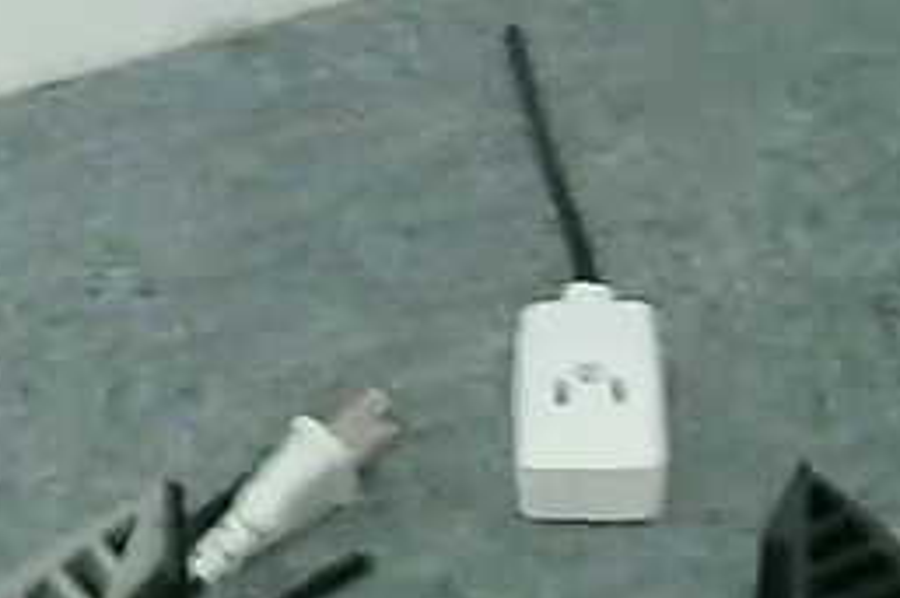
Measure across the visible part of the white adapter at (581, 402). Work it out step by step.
Actual span ~ 3.0 cm
Edge pixels: (516, 402), (663, 402)
Span in the image = 663 - 516 = 147 px
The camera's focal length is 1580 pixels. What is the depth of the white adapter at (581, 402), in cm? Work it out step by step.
Distance = focal length * actual span / span in the image = 1580 * 3.0 / 147 = 32.2 cm
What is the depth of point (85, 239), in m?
0.420
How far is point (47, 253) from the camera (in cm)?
41.7
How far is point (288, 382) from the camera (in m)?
0.370
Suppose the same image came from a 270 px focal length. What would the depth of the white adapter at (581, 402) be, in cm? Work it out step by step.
Distance = focal length * actual span / span in the image = 270 * 3.0 / 147 = 5.5 cm
